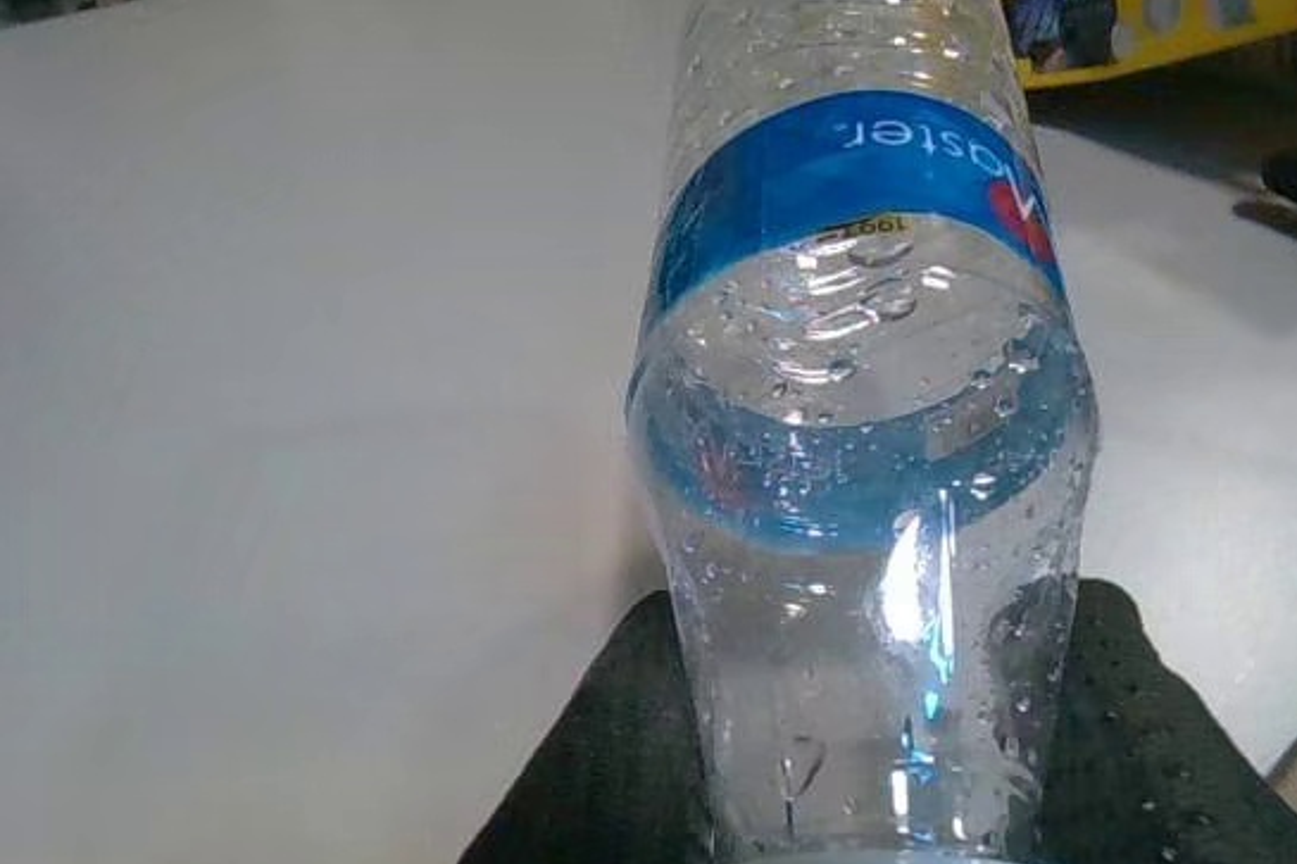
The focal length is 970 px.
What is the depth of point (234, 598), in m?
0.18
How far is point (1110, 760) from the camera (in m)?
0.07
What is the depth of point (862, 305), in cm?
8.8
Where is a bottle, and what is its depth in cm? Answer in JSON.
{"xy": [860, 412], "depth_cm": 8.5}
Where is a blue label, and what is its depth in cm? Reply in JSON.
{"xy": [838, 160], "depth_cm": 9.3}
